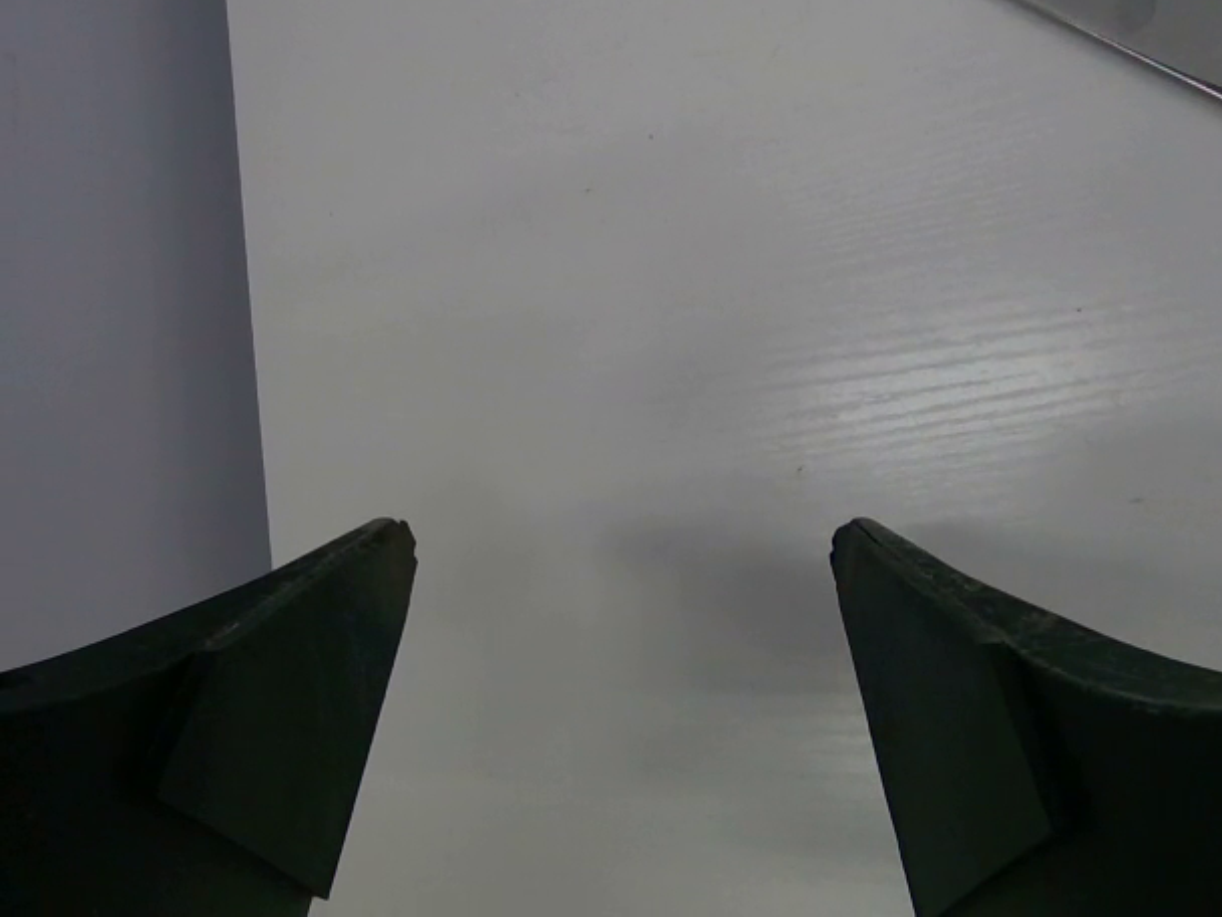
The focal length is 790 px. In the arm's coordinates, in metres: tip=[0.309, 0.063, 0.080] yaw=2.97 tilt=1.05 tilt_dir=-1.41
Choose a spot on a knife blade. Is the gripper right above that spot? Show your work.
Knife blade: pixel (1146, 23)
Going straight down, the gripper lands at: (749, 521)
Offset right in the image ≈ 0.092 m
Offset up in the image ≈ 0.105 m
Image right, in the arm's axes = (cos(yaw), sin(yaw)) = (cos(2.97), sin(2.97)) = (-0.985, 0.171)
Image up, in the arm's axes = (-sin(yaw), cos(yaw)) = (-0.171, -0.985)
Move = offset right · image right + offset up · image up = 0.092 · (-0.985, 0.171) + 0.105 · (-0.171, -0.985) = (-0.109, -0.088) m
New position = tip + move = (0.309, 0.063) + (-0.109, -0.088) = (0.200, -0.025) m
Distance to move = √((-0.109)² + (-0.088)²) = 0.140 m
Lined up (within 0.02 m)? 0.140 ≥ 0.02, so no
